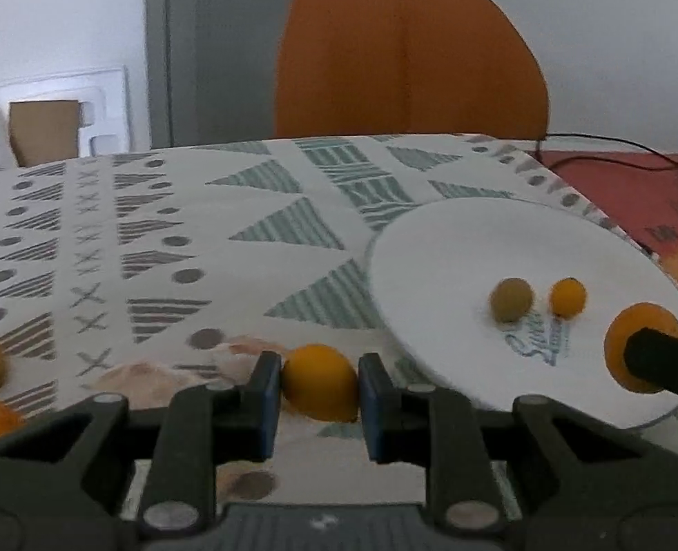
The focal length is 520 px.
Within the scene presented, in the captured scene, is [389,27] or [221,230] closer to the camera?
[221,230]

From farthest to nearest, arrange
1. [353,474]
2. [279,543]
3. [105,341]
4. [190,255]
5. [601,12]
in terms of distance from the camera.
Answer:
[601,12] > [190,255] > [105,341] > [353,474] > [279,543]

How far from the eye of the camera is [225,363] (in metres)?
0.249

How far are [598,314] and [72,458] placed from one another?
0.319 metres

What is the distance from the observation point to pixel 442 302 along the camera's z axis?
30.1cm

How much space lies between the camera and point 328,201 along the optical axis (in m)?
0.405

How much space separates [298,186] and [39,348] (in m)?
0.245

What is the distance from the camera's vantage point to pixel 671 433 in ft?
0.785

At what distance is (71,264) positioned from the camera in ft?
1.011

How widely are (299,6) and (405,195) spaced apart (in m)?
0.412

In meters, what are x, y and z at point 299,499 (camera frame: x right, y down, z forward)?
(-0.016, 0.096, 0.205)

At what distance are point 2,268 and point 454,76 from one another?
2.396 ft

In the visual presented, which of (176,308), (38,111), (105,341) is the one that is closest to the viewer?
(105,341)

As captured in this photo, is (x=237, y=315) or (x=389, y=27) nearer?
(x=237, y=315)

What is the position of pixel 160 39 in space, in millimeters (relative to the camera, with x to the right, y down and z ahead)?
(-562, -740, 1425)

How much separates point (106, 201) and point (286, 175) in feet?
0.509

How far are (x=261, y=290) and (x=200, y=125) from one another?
149.1cm

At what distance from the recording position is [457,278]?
12.65 inches

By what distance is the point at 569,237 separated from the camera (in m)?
0.341

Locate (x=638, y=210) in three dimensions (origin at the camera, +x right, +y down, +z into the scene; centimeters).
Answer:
(31.9, -6.4, 47.6)

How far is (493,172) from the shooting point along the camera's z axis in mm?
488

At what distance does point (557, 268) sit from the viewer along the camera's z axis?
1.098ft
